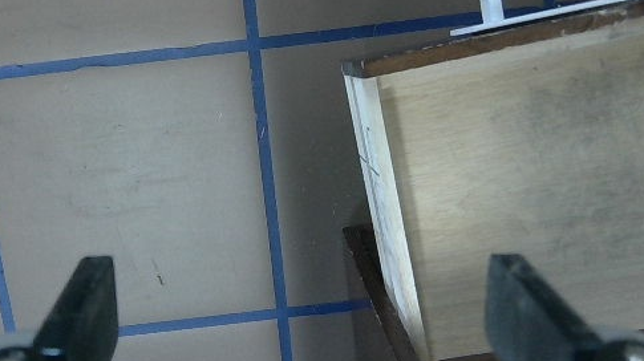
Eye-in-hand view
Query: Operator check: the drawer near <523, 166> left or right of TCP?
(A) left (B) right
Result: B
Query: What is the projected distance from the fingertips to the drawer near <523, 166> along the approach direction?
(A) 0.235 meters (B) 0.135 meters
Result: A
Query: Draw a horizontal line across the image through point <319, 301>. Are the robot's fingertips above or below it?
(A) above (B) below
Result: A
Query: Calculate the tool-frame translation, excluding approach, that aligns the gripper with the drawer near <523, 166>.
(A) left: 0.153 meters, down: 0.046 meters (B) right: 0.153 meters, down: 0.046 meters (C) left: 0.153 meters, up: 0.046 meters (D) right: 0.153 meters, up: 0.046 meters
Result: B
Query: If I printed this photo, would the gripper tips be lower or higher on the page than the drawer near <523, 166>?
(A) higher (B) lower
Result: B
